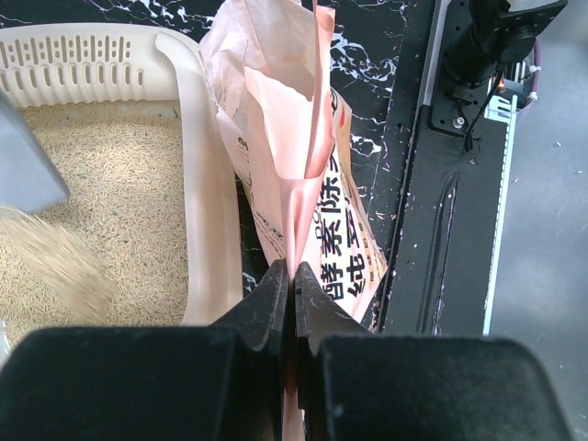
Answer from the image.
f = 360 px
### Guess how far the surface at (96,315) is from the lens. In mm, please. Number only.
368

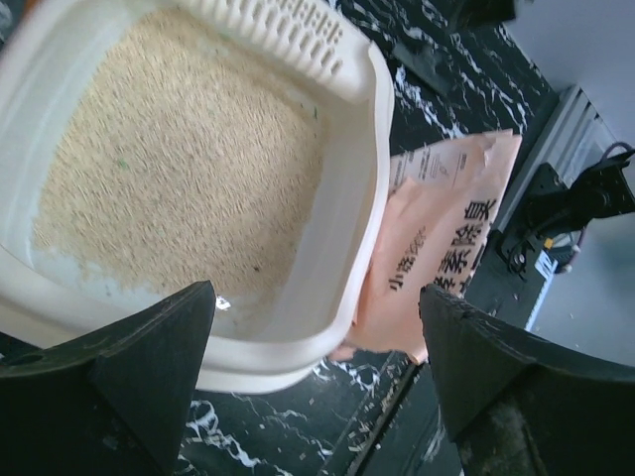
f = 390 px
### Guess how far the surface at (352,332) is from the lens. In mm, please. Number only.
300

